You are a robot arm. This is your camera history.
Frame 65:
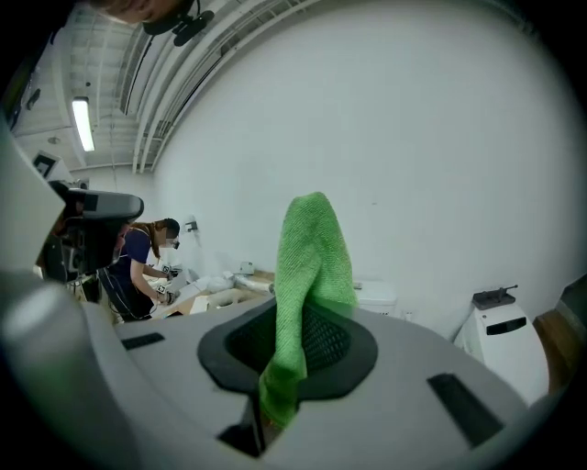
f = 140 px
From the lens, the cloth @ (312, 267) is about 102 mm away.
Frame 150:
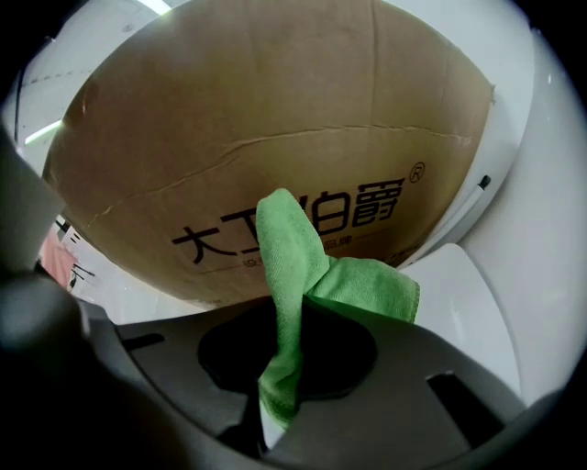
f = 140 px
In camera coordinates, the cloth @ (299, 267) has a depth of 103 mm.
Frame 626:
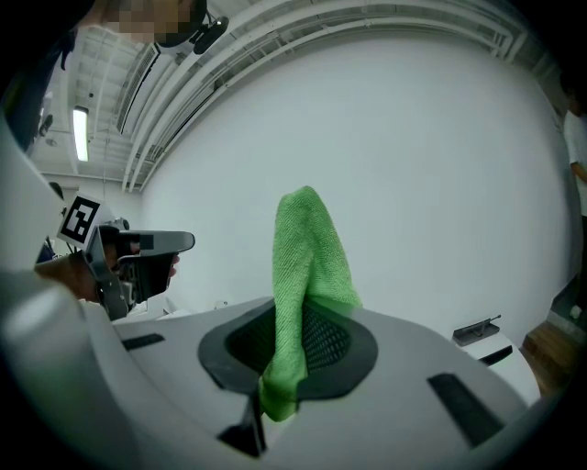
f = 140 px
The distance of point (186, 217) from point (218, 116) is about 1080 mm.
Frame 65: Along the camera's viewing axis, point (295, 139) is 679 mm out.
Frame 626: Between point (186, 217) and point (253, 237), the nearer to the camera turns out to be point (253, 237).
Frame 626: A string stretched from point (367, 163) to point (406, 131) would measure 278 mm.
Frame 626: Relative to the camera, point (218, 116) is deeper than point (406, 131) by 584 mm.
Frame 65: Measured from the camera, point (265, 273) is 967 mm away.
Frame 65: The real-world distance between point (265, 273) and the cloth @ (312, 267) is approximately 936 mm.
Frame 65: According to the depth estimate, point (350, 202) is 615 mm from the camera.
